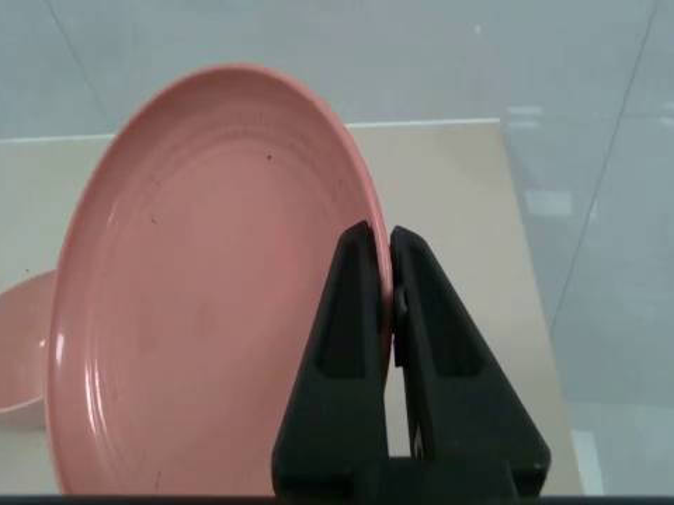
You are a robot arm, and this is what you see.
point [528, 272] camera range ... 17.1 in.
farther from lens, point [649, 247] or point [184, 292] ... Point [649, 247].
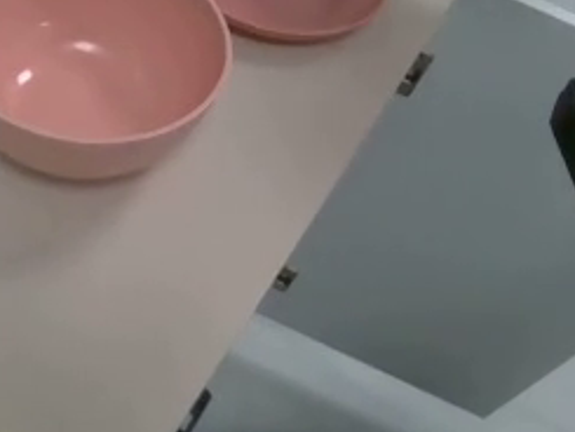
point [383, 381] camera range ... 50.5 in.
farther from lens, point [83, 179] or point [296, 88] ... Point [296, 88].
